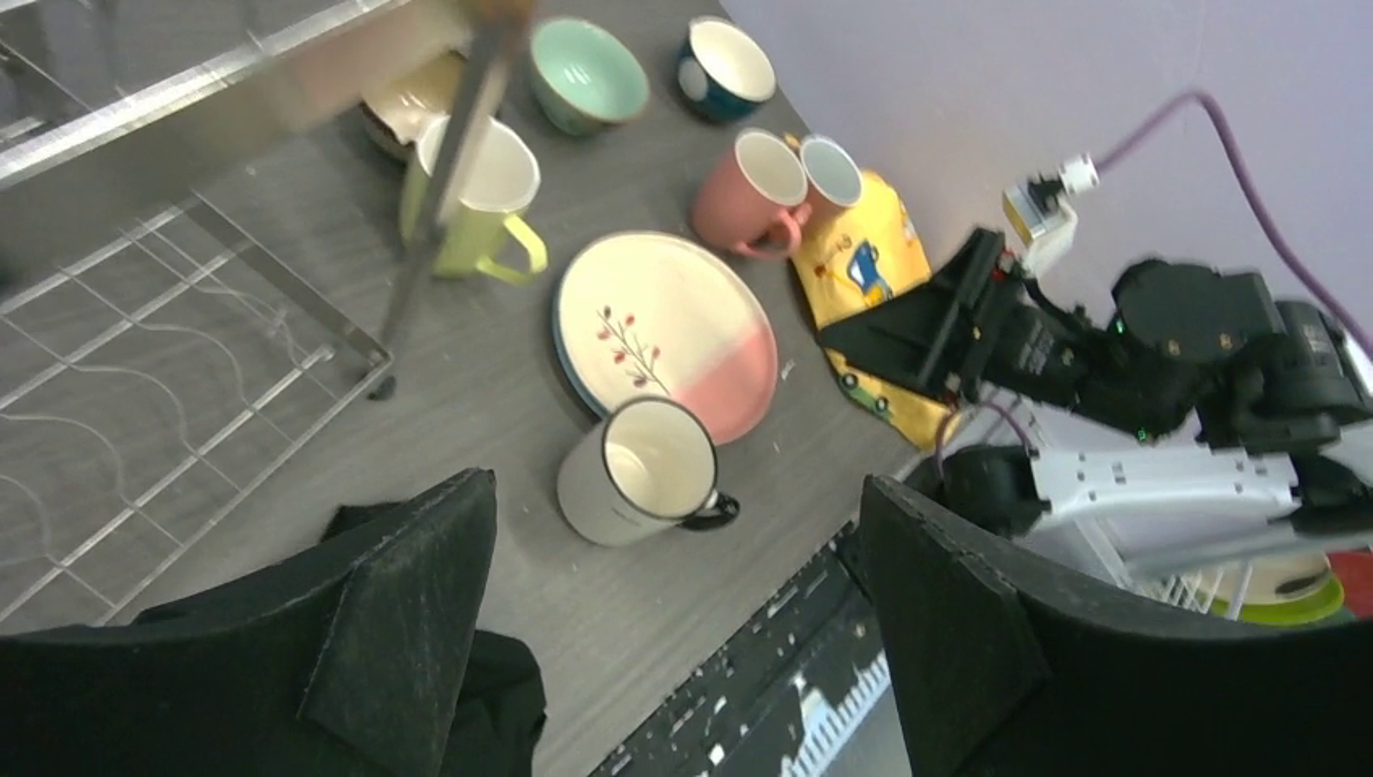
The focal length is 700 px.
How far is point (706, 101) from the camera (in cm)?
75.5
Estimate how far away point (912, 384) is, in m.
0.43
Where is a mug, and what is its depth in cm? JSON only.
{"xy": [645, 452], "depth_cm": 51.6}
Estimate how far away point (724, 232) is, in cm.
69.0
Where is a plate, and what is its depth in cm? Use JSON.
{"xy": [659, 319], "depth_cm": 61.3}
